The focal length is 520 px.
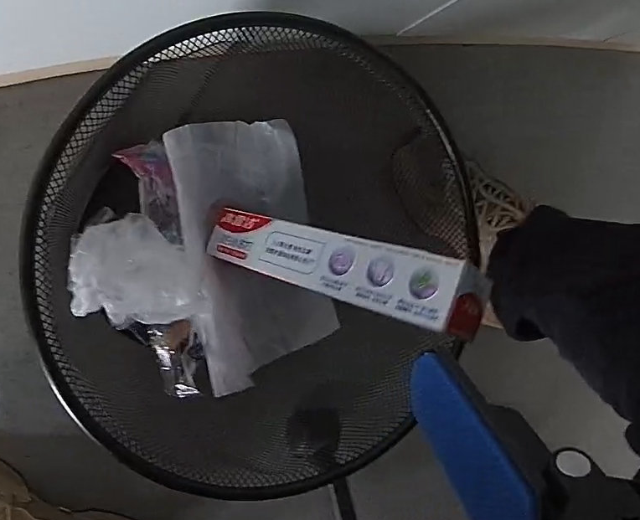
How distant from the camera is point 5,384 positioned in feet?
1.301

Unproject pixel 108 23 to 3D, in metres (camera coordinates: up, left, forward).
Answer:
(0.133, 0.115, 0.251)

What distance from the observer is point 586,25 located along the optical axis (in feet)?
1.516

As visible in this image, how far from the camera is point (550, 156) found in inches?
27.89

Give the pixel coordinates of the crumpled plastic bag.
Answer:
(130, 276)

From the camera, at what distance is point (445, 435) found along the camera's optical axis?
93 millimetres

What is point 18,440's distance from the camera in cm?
40.5

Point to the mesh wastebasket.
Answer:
(69, 187)

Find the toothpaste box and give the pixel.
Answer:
(343, 270)

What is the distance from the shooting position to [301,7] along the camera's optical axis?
299 millimetres

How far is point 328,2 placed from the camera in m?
0.300

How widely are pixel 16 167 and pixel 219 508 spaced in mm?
401

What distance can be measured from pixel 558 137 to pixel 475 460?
752mm

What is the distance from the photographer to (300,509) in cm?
54.4

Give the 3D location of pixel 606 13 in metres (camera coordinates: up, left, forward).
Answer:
(0.225, -0.298, 0.413)

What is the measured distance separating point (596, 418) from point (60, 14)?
97.8 centimetres
